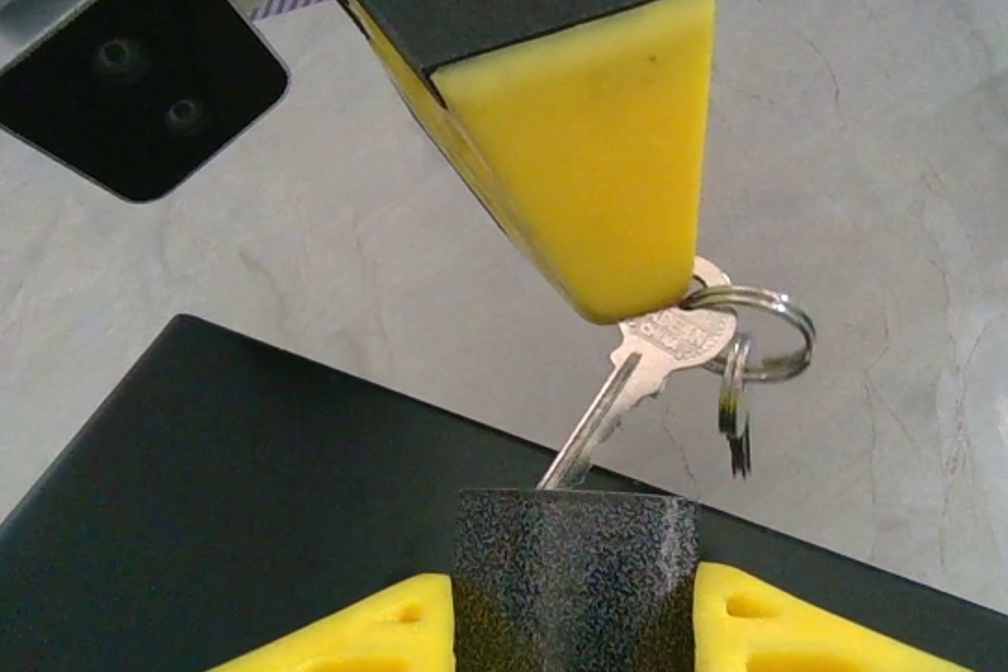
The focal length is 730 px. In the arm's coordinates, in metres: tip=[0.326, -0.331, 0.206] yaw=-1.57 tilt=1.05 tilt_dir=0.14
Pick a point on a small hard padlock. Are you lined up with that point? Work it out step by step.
Small hard padlock: at (574, 637)
Where the gripper would land if lowered straight down: (574, 617)
Offset right in the picture ≈ 0.001 m
Offset up in the picture ≈ -0.004 m
Picture right, in the arm's axes = (cos(yaw), sin(yaw)) = (cos(-1.57), sin(-1.57)) = (0.001, -1.000)
Picture up, in the arm's axes = (-sin(yaw), cos(yaw)) = (1.000, 0.001)
Move = offset right × picture right + offset up × picture up = 0.001 × (0.001, -1.000) + (-0.004) × (1.000, 0.001) = (-0.004, -0.001) m
New position = tip + move = (0.326, -0.331) + (-0.004, -0.001) = (0.322, -0.332) m
Distance to move = √((-0.004)² + (-0.001)²) = 0.004 m
Lined up (within 0.02 m)? 0.004 < 0.02, so yes
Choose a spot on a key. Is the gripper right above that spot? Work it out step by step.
Key: at (639, 381)
Where the gripper would land if lowered straight down: (574, 617)
Offset right in the picture ≈ 0.011 m
Offset up in the picture ≈ 0.028 m
Picture right, in the arm's axes = (cos(yaw), sin(yaw)) = (cos(-1.57), sin(-1.57)) = (0.001, -1.000)
Picture up, in the arm's axes = (-sin(yaw), cos(yaw)) = (1.000, 0.001)
Move = offset right × picture right + offset up × picture up = 0.011 × (0.001, -1.000) + 0.028 × (1.000, 0.001) = (0.028, -0.011) m
New position = tip + move = (0.326, -0.331) + (0.028, -0.011) = (0.354, -0.342) m
Distance to move = √(0.028² + (-0.011)²) = 0.030 m
Lined up (within 0.02 m)? 0.030 ≥ 0.02, so no
